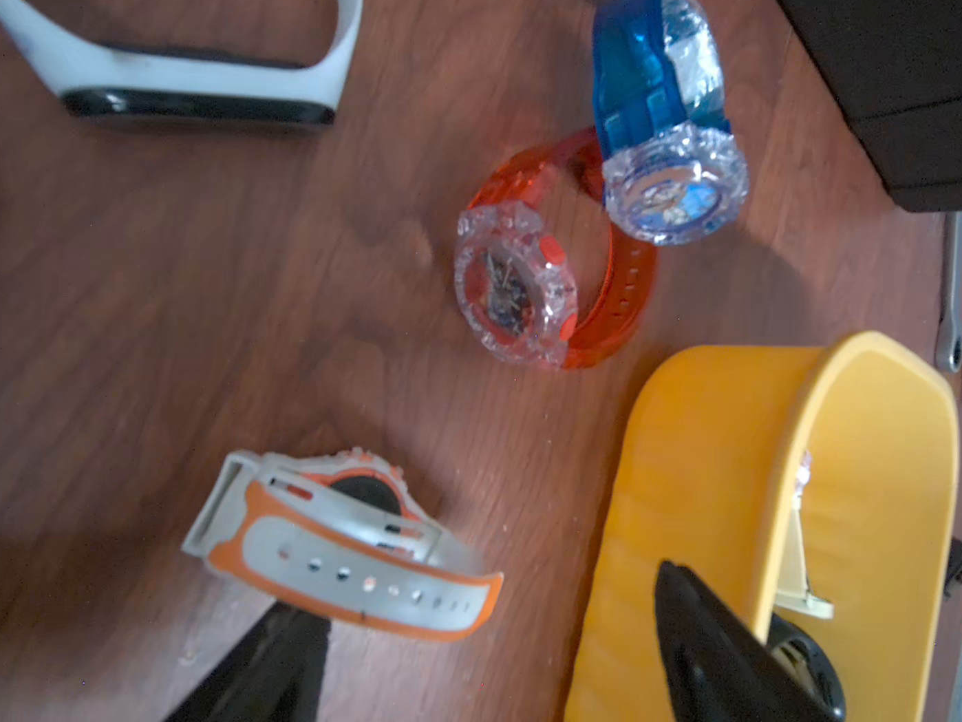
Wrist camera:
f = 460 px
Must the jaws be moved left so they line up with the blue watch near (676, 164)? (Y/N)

N

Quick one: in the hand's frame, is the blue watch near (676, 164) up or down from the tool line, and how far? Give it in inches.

Move the gripper 2.7 inches up.

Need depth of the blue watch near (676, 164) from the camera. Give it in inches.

4.4 inches from the camera.

